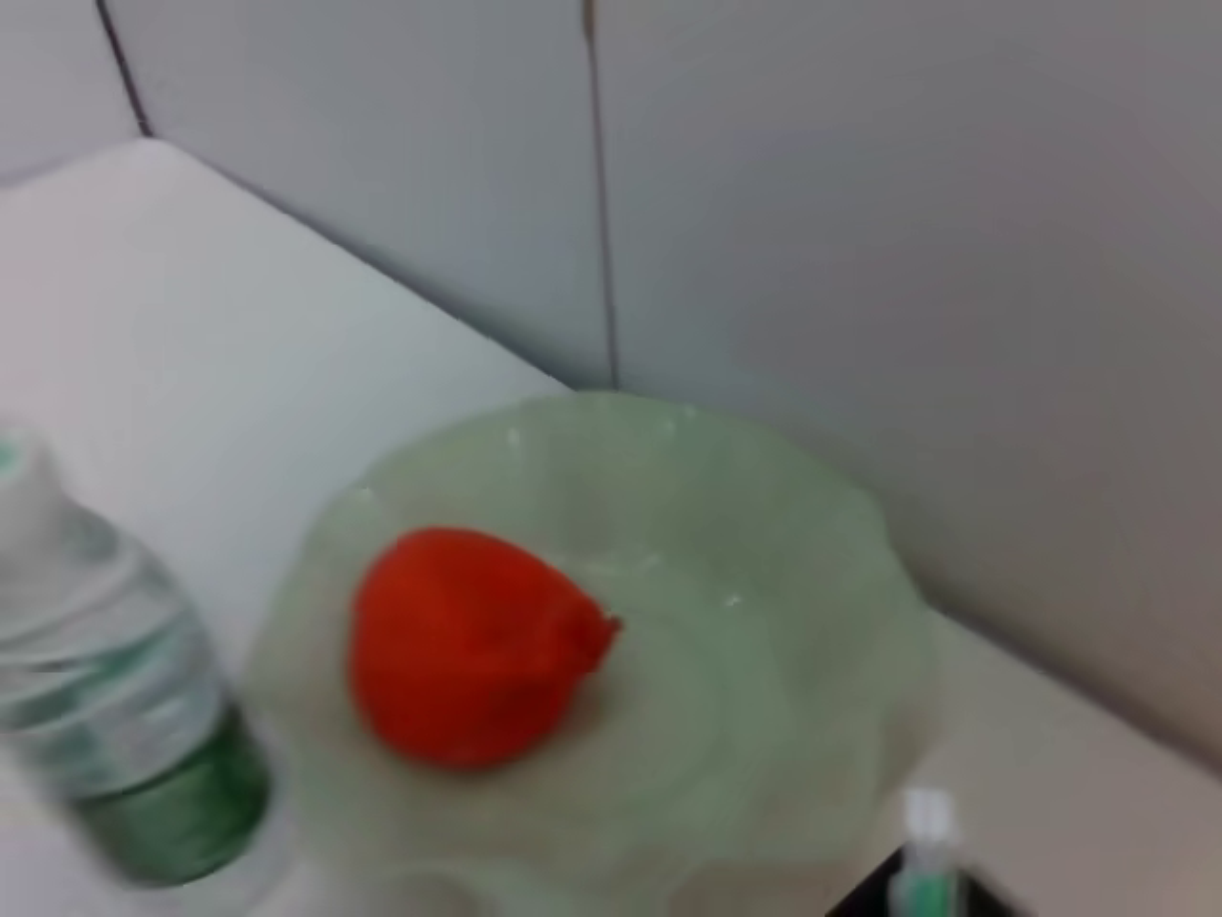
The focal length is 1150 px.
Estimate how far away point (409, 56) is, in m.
0.510
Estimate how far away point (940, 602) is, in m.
0.456
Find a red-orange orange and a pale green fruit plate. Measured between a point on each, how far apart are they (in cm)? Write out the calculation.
Red-orange orange: at (466, 639), depth ≈ 36.2 cm
Pale green fruit plate: at (766, 574), depth ≈ 43.4 cm
Gap across the image ≈ 10.4 cm
Depth gap = 43.4 - 36.2 = 7.2 cm
Straight-line distance = sqrt(gap across the image^2 + depth gap^2) = sqrt(10.4^2 + 7.2^2) = 12.6 cm
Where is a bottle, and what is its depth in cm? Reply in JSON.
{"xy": [115, 707], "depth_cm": 29.2}
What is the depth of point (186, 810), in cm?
32.3
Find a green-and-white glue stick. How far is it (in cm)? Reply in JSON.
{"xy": [930, 860], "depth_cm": 25.9}
